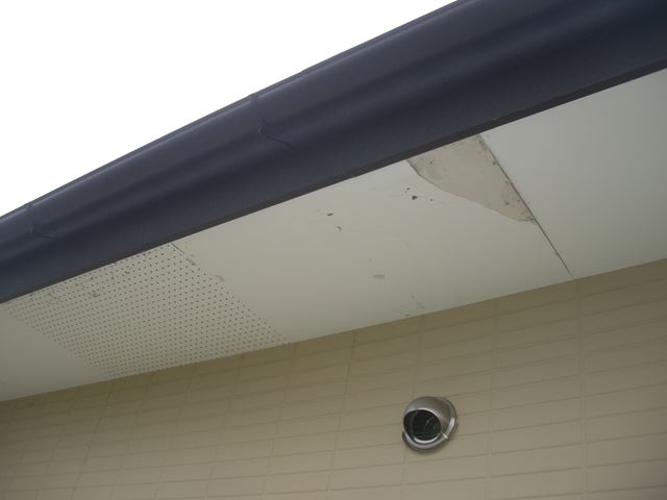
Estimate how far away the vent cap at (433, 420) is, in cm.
183.8
